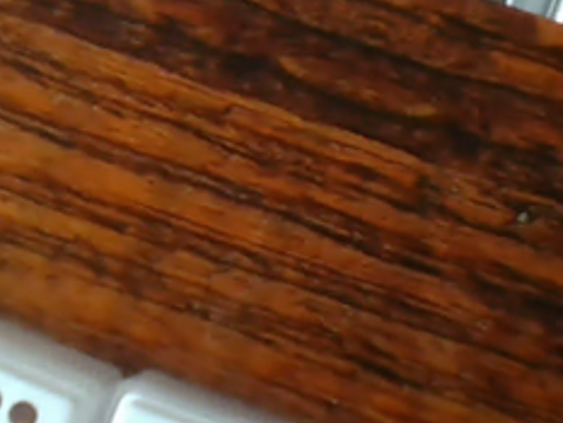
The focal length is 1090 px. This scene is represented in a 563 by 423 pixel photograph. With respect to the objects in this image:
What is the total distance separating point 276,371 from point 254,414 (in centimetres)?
2.3

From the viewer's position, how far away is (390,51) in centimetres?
35.6

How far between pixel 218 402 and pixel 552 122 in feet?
0.462

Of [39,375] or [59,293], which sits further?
[59,293]

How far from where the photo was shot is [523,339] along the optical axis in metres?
0.353

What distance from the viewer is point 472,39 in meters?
0.357

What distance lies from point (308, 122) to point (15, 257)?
105 millimetres

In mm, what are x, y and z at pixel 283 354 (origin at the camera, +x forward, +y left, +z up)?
(353, -1, -46)

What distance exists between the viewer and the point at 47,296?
354mm

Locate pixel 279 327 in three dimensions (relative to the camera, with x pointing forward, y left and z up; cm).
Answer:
(35.3, 0.1, -3.8)

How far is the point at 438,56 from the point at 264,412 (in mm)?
128

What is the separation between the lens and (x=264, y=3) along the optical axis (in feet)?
1.171

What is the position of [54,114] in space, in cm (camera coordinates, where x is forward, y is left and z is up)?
(35.6, 7.4, 3.2)

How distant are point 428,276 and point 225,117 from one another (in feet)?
0.276

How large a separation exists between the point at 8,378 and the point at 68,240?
0.069m

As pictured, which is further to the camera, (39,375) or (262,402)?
(262,402)

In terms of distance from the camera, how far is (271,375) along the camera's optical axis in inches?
13.89

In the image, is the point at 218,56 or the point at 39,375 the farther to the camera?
the point at 218,56

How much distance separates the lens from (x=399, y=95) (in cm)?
35.6

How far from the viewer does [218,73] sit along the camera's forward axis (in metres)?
0.356

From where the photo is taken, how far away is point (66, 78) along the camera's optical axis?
35.6cm
